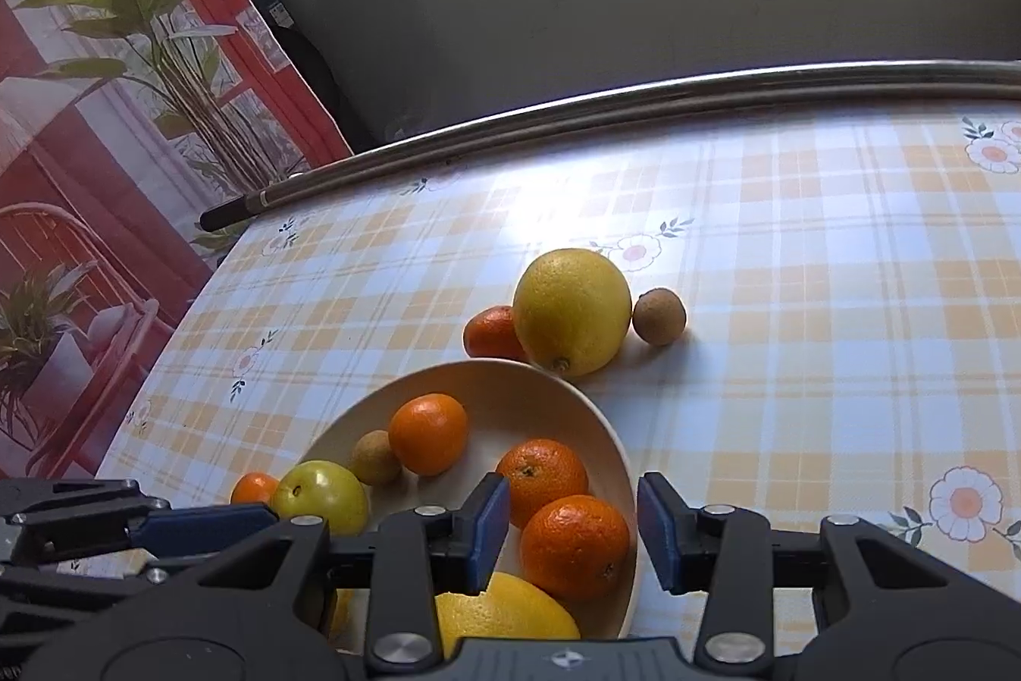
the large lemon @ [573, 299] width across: 5.3 cm.
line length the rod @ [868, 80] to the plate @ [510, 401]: 31.8 cm.
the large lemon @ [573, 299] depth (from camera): 24.1 cm.
